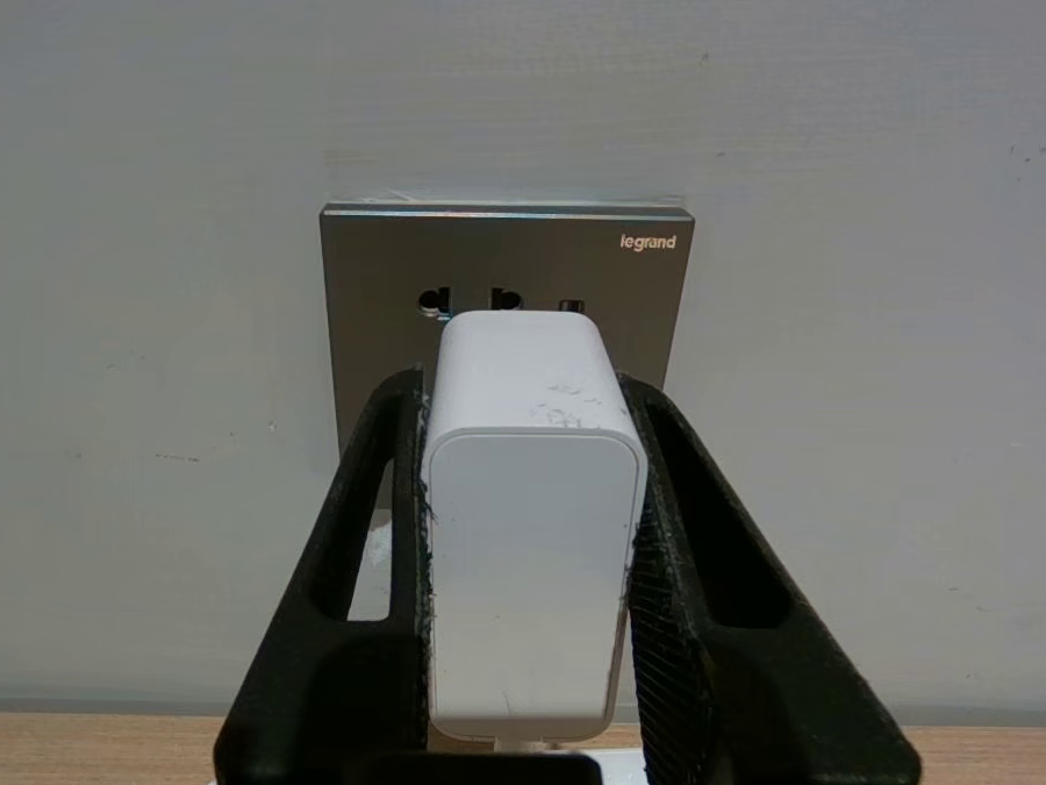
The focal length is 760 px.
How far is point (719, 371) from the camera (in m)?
0.188
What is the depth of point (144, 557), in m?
0.214
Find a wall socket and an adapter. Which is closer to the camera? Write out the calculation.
Wall socket: pixel (506, 261), depth: about 16.6 cm
Adapter: pixel (528, 547), depth: about 9.1 cm
Depths: 9.1 < 16.6
Closer: adapter
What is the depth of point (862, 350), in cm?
18.7
